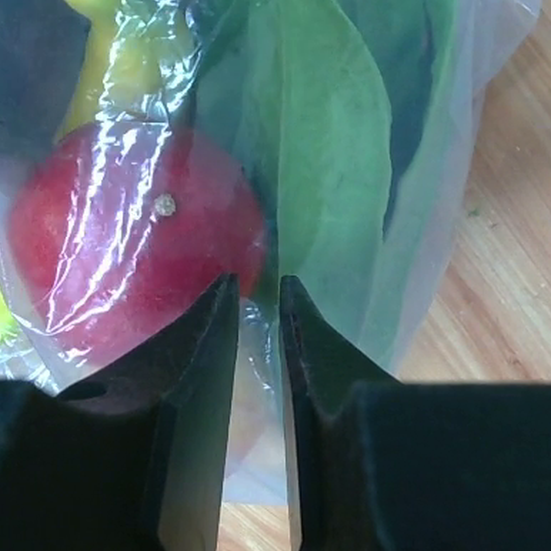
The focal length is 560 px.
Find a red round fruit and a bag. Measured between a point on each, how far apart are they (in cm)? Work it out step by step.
Red round fruit: at (134, 216), depth ≈ 14.1 cm
Bag: at (191, 80), depth ≈ 14.7 cm
Gap across the image ≈ 3.8 cm
Depth gap = 14.7 - 14.1 = 0.6 cm
Total distance = √(gap across the image² + depth gap²) = √(3.8² + 0.6²) = 3.8 cm
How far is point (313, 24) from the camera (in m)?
0.141
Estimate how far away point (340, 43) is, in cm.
14.2
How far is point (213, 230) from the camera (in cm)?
14.7
